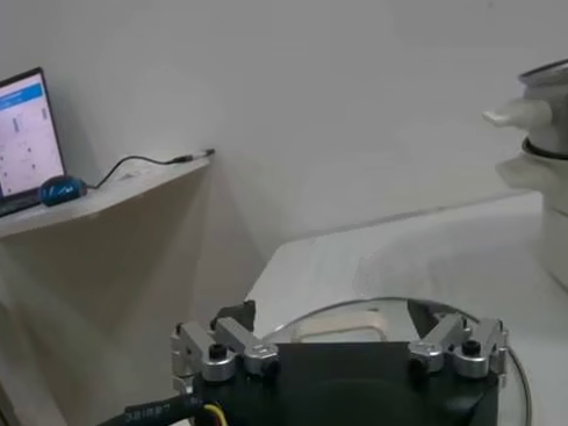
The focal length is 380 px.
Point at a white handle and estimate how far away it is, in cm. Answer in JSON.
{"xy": [524, 115], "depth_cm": 33.6}
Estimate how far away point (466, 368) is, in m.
0.150
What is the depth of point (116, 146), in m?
0.784
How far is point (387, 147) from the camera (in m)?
0.710
